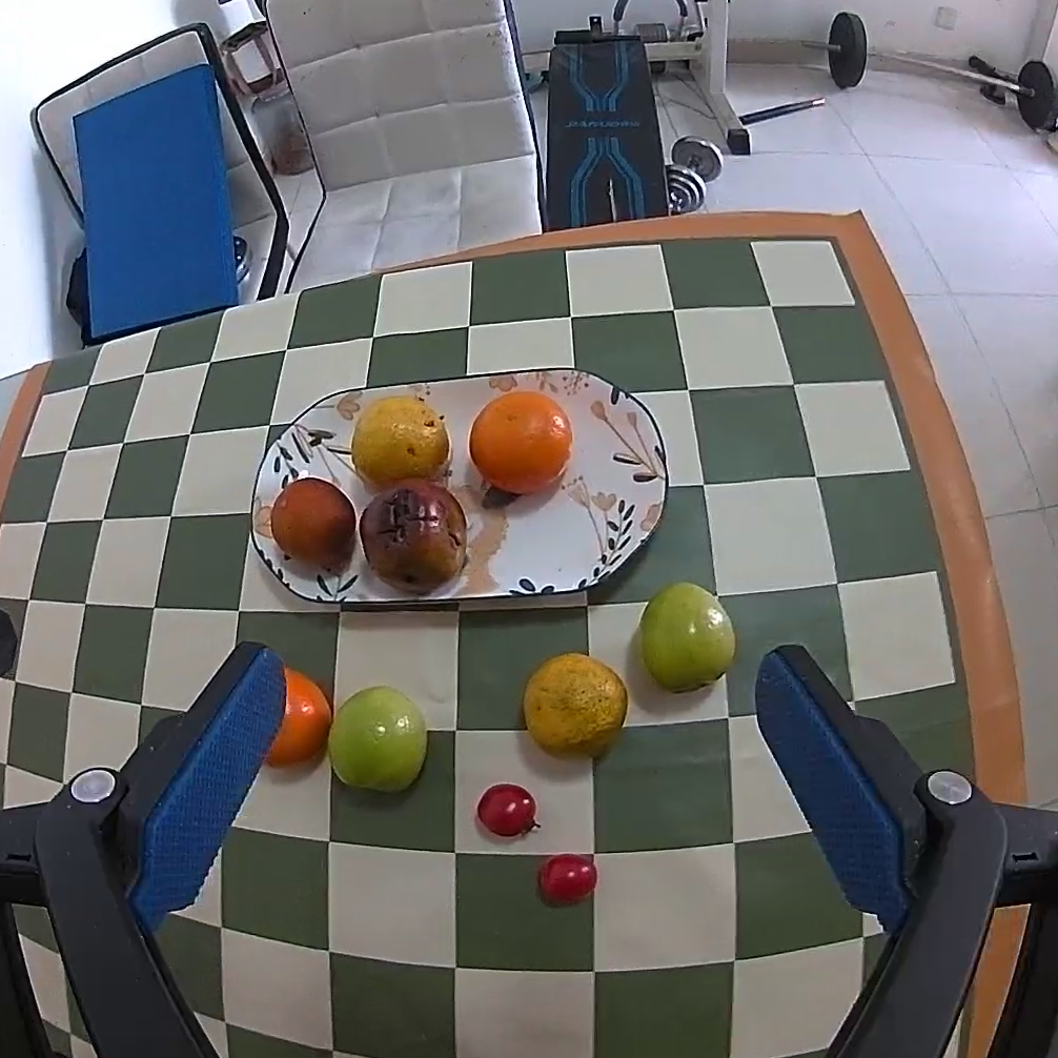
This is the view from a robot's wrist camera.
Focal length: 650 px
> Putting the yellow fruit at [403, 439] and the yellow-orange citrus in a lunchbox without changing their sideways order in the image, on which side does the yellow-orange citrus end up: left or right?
right
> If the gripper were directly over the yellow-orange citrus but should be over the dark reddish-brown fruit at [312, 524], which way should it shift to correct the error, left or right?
left
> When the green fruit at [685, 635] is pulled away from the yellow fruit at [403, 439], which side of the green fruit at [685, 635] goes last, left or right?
left
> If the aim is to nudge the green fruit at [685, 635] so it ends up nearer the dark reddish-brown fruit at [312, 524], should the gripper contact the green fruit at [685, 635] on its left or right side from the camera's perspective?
right
